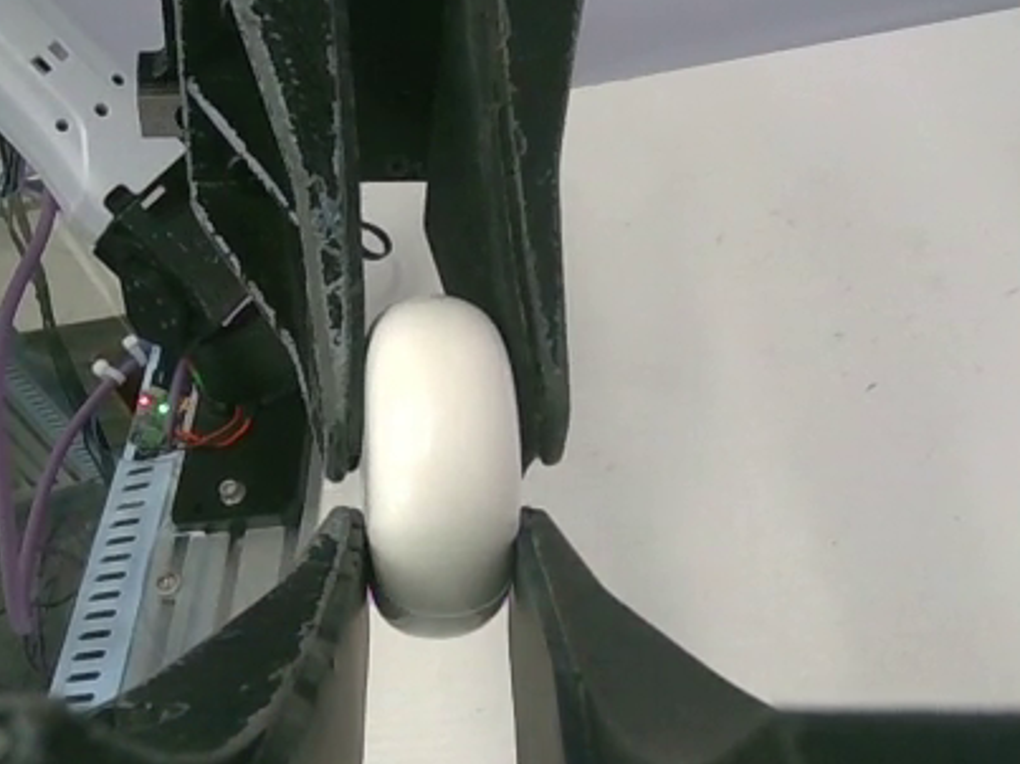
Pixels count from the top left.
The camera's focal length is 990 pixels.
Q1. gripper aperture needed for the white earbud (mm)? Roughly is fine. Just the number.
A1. 20

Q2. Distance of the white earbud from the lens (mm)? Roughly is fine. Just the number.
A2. 122

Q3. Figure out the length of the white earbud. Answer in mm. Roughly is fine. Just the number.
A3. 45

